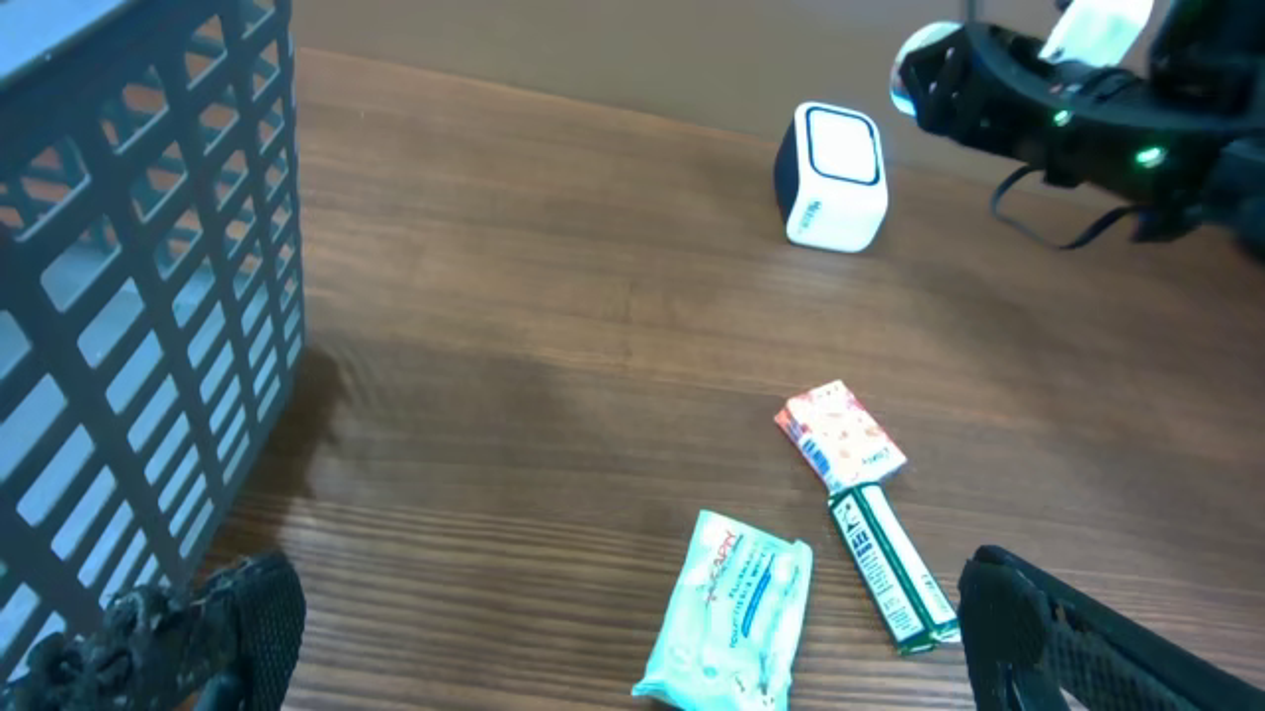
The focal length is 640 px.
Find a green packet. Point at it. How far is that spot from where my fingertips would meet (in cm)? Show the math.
Where the fingertips would meet: pixel (629, 584), depth ~ 9.5 cm
Green packet: pixel (906, 593), depth ~ 36.2 cm
Forward = object depth - fingertip depth = 36.2 - 9.5 = 26.7 cm
Right of the fingertips ~ 15.4 cm
Down from the fingertips ~ 10.0 cm
Total distance = sqrt(forward**2 + right**2 + down**2) = sqrt(26.7**2 + 15.4**2 + 10.0**2) = 32.4 cm
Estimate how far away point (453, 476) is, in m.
0.38
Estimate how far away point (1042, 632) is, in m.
0.07
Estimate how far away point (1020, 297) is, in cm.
63.9
